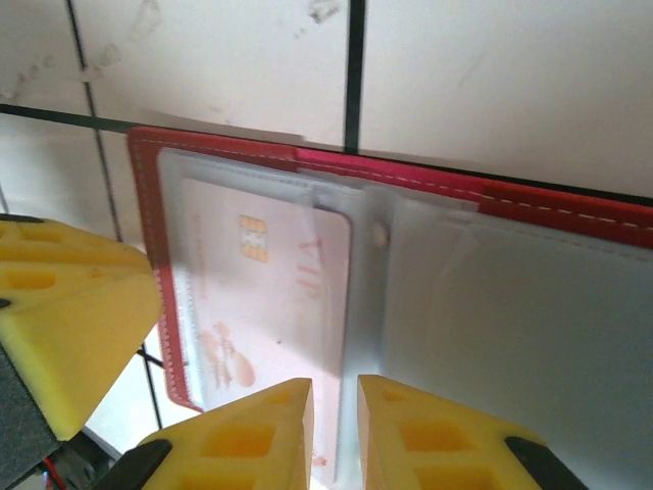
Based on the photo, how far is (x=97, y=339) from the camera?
0.094m

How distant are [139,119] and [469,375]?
0.117 meters

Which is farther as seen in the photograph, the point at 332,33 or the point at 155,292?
the point at 155,292

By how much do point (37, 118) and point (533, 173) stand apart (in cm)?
17.7

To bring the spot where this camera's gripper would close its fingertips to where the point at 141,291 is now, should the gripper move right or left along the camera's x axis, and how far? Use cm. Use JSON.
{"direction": "left", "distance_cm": 5.1}

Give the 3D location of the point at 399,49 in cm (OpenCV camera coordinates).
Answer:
(1.4, -3.8, 7.6)

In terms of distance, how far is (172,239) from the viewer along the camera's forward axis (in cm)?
12.2

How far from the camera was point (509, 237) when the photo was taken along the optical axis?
0.072 m

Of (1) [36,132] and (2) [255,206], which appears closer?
(2) [255,206]

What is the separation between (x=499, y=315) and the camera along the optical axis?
7.7 centimetres

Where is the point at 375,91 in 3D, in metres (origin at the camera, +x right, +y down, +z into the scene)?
(0.010, -0.032, 0.081)

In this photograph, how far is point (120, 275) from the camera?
10.2cm

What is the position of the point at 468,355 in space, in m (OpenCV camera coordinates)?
(0.030, 0.022, 0.085)

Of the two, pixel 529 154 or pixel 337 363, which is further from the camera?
pixel 337 363

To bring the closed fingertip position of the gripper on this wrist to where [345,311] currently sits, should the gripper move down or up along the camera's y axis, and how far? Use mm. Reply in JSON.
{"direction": "up", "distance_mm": 20}

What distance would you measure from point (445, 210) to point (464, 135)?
1.4 cm

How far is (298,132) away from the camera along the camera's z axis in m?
0.094

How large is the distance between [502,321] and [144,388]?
0.174 meters

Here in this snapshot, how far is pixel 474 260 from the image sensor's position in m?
0.076

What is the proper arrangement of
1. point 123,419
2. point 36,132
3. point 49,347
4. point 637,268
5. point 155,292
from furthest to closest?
point 123,419
point 36,132
point 155,292
point 49,347
point 637,268

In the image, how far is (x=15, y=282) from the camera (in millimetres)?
90

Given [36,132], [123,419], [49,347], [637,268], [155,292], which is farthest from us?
[123,419]

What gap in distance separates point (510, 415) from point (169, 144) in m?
0.109

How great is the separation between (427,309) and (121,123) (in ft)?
0.364

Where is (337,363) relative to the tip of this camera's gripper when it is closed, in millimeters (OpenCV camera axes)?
(1, -6, 8)

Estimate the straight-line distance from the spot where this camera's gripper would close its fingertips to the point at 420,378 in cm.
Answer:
2.0

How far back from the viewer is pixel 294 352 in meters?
0.108
